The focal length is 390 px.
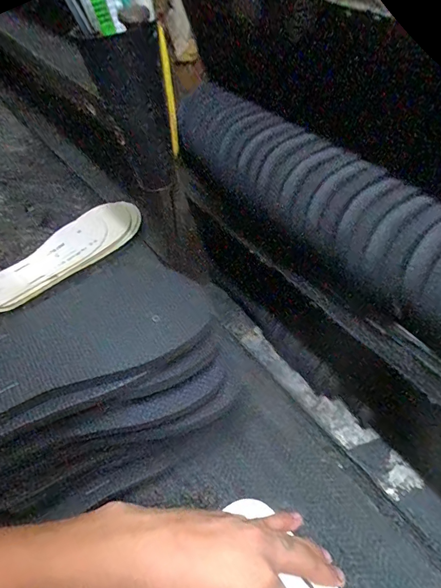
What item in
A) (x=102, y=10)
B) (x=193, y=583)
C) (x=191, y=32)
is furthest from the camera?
(x=191, y=32)

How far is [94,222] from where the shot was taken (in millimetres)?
657

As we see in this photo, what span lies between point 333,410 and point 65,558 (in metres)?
0.307

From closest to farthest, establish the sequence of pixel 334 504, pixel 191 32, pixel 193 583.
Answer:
pixel 193 583
pixel 191 32
pixel 334 504

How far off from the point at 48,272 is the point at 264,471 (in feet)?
1.387

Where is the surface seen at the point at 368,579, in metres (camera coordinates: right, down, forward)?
(0.134, 0.257, 0.349)

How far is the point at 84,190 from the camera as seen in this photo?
0.670m

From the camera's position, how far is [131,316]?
0.526m

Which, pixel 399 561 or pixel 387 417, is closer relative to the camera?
pixel 399 561

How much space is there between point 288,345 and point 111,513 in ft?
0.959

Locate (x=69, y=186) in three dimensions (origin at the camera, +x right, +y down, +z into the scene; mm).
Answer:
(-250, -177, 639)

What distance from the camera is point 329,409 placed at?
0.445m

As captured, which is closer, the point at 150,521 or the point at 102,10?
the point at 150,521

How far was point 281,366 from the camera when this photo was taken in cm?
48.4

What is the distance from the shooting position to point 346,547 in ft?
1.193

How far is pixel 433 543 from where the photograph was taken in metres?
0.359

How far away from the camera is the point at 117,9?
30.9 cm

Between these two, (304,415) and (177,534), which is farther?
(304,415)

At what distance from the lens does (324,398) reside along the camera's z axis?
454 millimetres

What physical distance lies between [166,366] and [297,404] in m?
0.178

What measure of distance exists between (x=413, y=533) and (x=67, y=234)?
0.612 metres

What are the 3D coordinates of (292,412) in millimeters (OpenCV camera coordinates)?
(82, 136, 443)

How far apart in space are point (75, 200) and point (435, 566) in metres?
0.705
